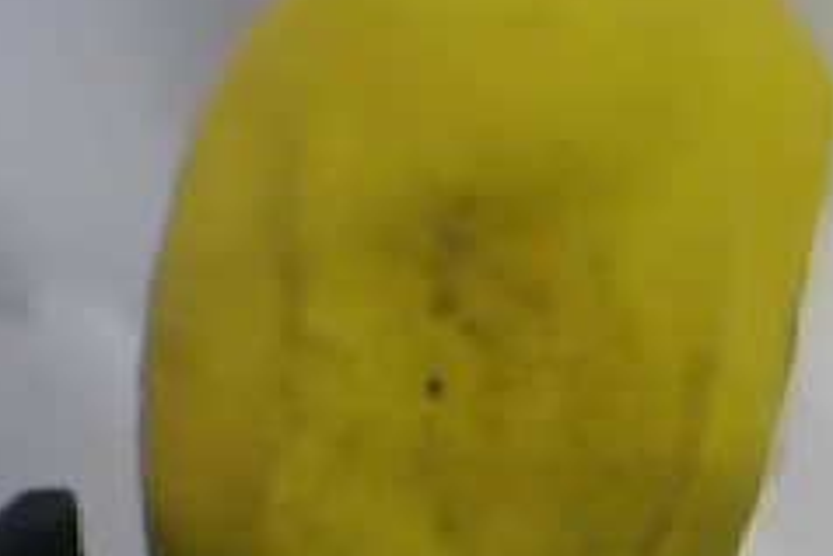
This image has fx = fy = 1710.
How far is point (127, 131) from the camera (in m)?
0.15
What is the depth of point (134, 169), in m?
0.15
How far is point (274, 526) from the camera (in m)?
0.11
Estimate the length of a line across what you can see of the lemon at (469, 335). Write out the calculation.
Real size ≈ 4.1 cm
Edges: (160, 261), (779, 410)
Apparent size = √((779 − 160)² + (410 − 261)²) = 637 px
